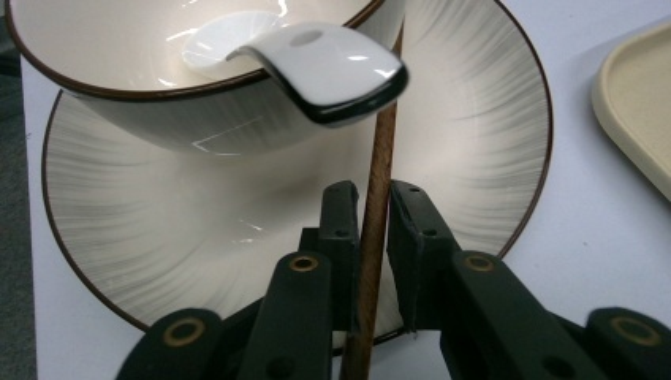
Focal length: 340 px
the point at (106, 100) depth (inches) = 3.0
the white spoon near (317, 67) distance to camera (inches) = 2.1
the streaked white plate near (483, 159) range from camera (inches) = 5.0
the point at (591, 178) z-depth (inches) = 5.3
